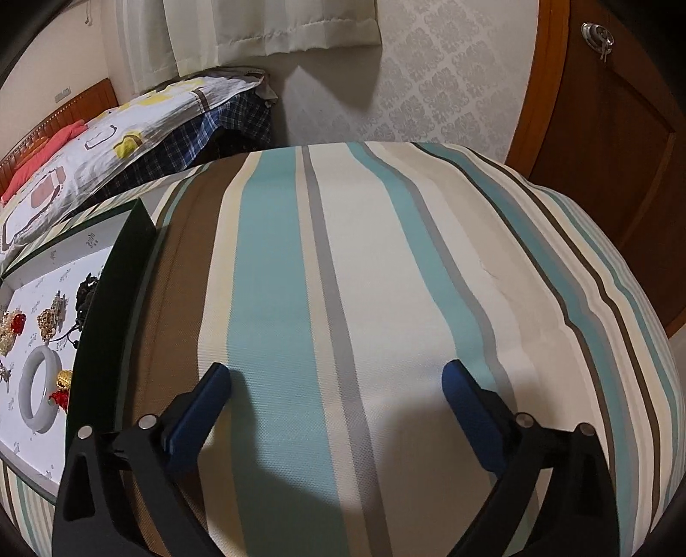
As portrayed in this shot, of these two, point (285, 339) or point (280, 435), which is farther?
point (285, 339)

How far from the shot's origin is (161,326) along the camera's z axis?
12.6 centimetres

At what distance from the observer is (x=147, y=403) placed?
10.0 cm

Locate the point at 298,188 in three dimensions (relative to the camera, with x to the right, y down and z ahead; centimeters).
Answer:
(-2.8, -8.0, 18.7)

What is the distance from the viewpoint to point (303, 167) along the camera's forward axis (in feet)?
0.765

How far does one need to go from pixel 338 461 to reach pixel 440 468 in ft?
0.142

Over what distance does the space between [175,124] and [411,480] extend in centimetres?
80.2

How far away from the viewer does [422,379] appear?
109mm

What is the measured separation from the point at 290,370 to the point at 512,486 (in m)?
0.098

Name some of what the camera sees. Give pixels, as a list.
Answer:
- wooden door (608,128)
- white bangle (37,387)

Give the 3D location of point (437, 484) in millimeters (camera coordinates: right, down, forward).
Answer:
(43, 79, 82)

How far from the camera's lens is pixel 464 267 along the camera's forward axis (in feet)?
0.481

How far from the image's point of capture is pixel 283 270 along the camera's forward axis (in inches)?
5.77

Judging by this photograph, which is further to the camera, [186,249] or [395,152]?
[395,152]

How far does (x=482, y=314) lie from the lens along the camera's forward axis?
127 millimetres

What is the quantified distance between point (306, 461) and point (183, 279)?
0.409ft

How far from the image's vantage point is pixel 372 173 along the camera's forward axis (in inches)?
8.28

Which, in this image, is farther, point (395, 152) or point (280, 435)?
point (395, 152)
